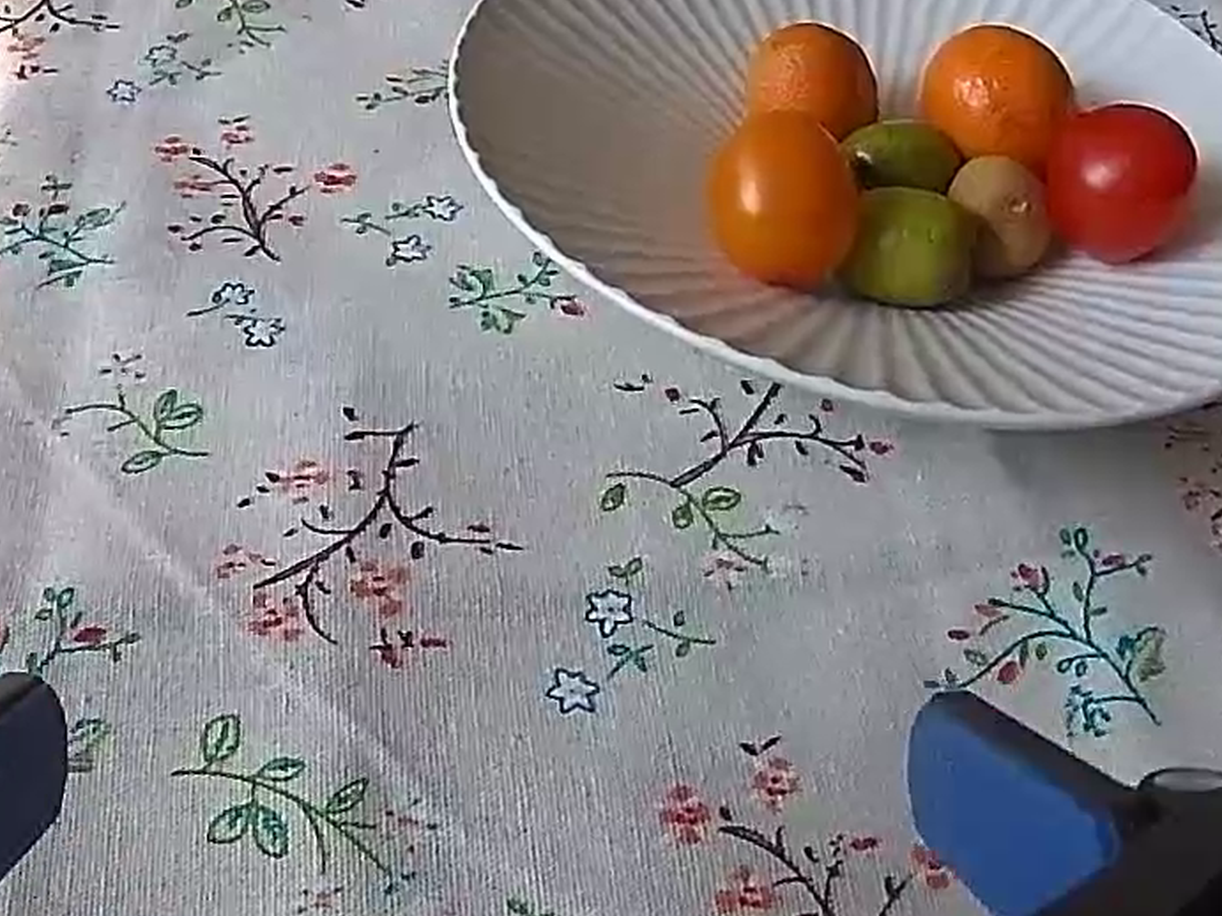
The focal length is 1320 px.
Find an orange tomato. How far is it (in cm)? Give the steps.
Location: (779, 191)
Opposite edges: (782, 110), (782, 285)
Size in the image = 285 − 110 = 175 px
True size ≈ 3.8 cm
Depth = focal length × true size ÷ size in the image = 1320 × 3.8 ÷ 175 = 28.7 cm
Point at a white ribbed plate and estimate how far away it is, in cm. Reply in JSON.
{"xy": [602, 62], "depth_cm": 32.8}
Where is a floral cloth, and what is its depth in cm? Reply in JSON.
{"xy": [2, 278], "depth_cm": 30.0}
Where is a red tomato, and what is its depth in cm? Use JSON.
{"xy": [1123, 167], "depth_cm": 27.1}
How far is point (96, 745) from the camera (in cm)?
22.0
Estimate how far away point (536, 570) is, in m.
0.250
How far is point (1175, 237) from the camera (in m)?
0.288
